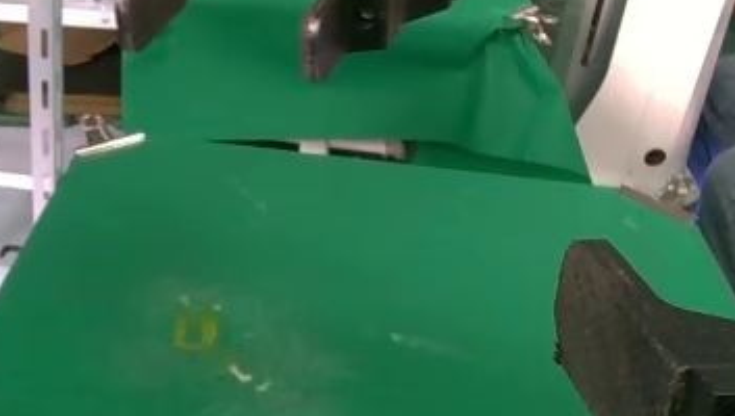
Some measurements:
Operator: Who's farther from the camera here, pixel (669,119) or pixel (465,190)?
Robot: pixel (669,119)
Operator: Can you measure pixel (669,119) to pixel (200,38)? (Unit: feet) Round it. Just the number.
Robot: 4
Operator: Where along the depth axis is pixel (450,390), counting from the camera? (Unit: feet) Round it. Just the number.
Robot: 2
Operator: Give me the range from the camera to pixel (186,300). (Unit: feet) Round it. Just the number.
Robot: 2
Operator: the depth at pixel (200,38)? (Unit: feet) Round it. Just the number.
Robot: 4
